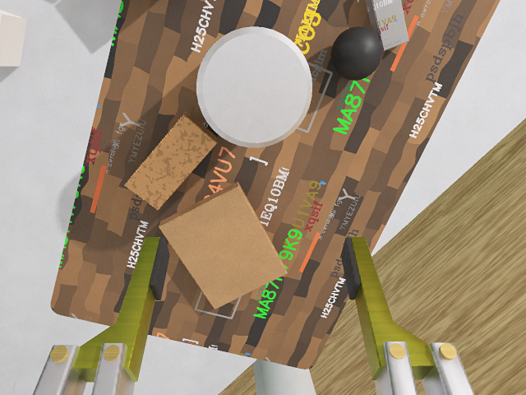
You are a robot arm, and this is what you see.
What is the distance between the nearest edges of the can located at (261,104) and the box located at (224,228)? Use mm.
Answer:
56
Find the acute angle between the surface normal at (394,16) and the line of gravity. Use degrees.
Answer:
0
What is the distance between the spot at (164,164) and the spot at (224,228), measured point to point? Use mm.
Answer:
85
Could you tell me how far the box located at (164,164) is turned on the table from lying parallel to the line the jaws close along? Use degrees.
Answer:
48
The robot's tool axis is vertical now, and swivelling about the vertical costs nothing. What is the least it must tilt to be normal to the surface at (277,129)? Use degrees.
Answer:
0
